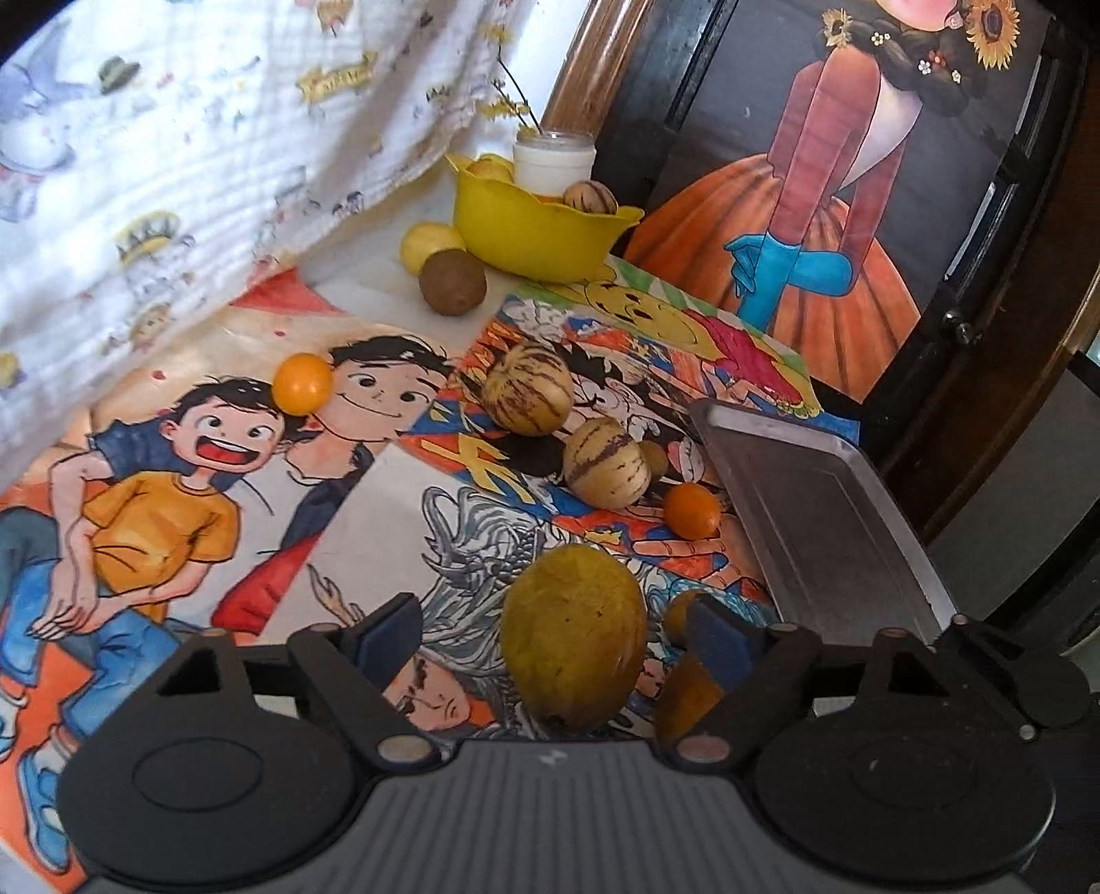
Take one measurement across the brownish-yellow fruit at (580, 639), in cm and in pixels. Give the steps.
Real span ≈ 5.0 cm
Edge pixels: (500, 623), (645, 652)
Span in the image = √((645 - 500)² + (652 - 623)²) = 148 px
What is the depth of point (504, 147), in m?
0.487
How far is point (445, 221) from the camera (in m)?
0.521
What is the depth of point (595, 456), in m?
0.254
